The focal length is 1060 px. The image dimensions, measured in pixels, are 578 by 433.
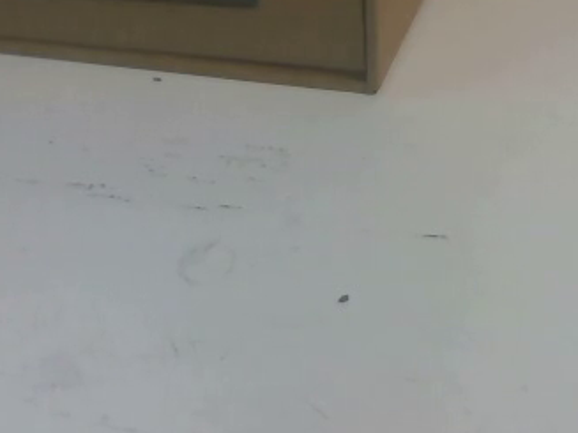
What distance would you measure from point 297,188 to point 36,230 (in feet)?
0.32

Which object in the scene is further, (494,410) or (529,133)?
(529,133)

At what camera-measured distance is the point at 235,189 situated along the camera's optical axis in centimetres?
41.9

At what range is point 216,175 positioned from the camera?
42.8 cm

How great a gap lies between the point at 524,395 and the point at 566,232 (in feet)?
0.28

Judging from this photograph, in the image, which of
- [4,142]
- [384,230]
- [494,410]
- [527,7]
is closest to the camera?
[494,410]

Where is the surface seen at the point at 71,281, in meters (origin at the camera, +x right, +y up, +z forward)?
(-0.075, -0.023, 0.379)

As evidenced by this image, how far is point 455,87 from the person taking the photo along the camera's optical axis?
47.3 centimetres

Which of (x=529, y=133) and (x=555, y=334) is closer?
(x=555, y=334)

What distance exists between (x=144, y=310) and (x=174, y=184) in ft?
0.25

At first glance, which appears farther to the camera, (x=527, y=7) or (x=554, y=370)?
(x=527, y=7)

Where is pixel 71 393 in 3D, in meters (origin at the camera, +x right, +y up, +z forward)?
(-0.067, -0.055, 0.331)

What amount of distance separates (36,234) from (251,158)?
9.0 centimetres

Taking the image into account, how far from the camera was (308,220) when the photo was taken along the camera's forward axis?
0.40 m

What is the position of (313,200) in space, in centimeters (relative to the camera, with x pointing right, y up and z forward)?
(0.9, 0.6, 40.9)

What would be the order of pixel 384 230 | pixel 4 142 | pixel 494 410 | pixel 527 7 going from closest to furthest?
pixel 494 410 → pixel 384 230 → pixel 4 142 → pixel 527 7

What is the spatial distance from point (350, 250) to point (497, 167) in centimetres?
7.7

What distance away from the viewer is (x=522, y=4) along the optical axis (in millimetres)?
537

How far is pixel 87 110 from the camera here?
47.8 cm

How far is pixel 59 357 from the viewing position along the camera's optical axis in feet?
1.14

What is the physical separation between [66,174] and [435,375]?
0.610 ft

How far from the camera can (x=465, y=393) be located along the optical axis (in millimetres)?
317

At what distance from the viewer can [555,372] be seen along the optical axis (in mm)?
321
